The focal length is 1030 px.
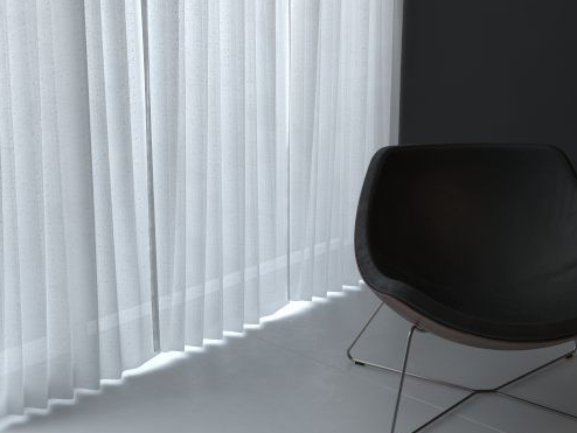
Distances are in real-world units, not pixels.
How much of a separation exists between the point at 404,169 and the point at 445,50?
2.50 feet

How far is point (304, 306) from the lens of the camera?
377cm

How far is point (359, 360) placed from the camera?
329cm

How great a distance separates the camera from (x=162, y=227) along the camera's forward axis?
3183 millimetres

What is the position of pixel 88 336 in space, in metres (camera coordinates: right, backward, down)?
(-0.59, -3.04, 0.35)

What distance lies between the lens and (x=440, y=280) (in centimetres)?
308

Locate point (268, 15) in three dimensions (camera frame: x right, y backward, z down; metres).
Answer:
(-0.07, -3.30, -0.64)

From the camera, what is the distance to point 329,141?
3661mm

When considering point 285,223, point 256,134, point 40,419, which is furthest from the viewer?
point 285,223

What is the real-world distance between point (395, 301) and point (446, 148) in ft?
2.48

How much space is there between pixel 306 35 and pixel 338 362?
1.09 metres

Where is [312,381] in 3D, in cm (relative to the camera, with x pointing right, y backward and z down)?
(7, -317, 51)

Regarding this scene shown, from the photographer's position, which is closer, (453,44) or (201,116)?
(201,116)

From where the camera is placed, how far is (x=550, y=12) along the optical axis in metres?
3.44

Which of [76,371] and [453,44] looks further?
[453,44]

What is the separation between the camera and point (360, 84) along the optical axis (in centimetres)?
372

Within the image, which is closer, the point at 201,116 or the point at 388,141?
the point at 201,116

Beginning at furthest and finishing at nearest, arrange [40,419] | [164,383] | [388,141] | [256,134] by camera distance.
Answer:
[388,141], [256,134], [164,383], [40,419]

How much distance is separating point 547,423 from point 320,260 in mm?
1143

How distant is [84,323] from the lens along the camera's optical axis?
3.04 metres

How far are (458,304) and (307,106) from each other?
0.93 metres

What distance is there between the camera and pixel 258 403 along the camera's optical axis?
9.95ft

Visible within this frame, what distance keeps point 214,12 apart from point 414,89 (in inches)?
40.3
